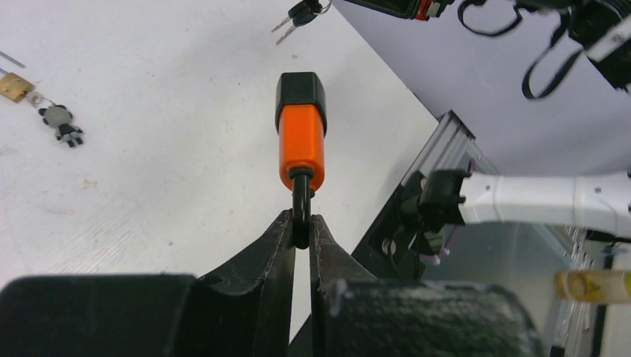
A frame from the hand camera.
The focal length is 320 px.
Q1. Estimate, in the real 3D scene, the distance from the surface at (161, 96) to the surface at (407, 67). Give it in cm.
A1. 53.9 centimeters

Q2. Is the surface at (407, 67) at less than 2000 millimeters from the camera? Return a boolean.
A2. true

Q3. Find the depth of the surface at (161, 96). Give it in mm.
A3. 482 millimeters

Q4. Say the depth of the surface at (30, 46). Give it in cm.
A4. 42.4 centimeters

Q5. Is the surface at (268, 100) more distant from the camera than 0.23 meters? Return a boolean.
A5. true

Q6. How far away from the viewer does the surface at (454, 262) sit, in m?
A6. 0.648 meters

